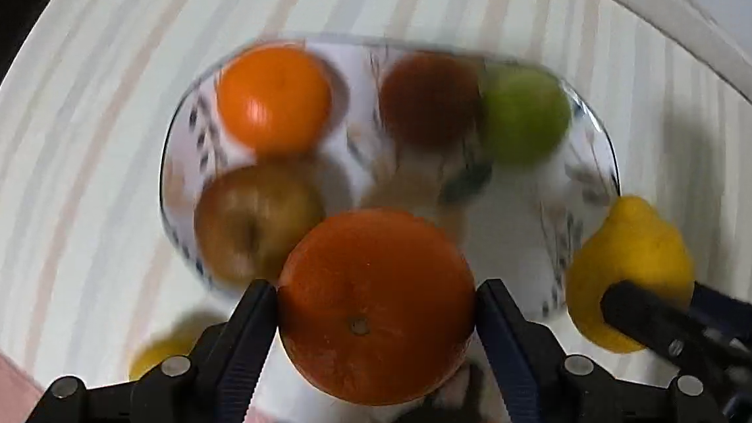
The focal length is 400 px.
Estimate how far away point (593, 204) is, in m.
0.231
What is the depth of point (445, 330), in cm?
10.3
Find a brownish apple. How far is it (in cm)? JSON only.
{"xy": [256, 211], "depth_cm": 16.5}
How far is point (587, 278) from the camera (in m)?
0.145
